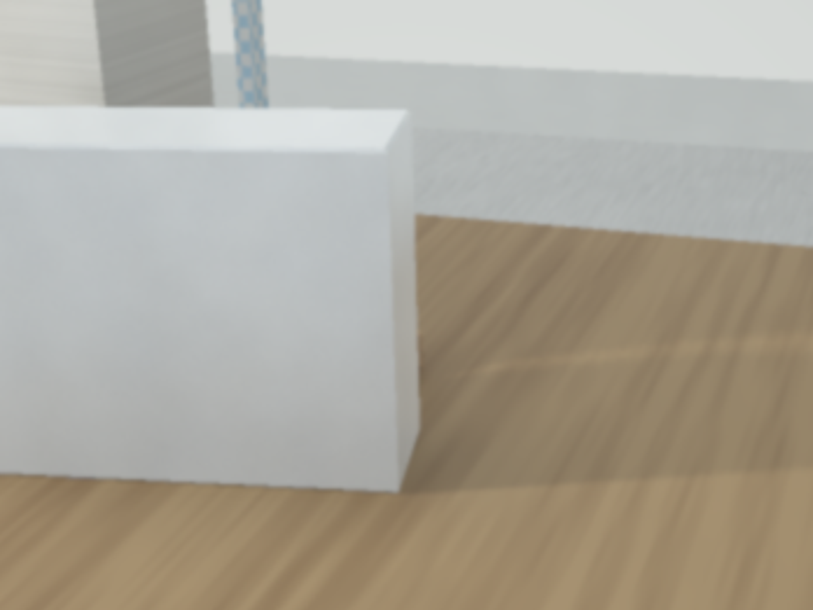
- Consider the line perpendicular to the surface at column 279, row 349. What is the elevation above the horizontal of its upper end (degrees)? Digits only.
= 0
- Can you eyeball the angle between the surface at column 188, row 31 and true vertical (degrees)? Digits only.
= 0
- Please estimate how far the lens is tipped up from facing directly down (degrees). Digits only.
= 69
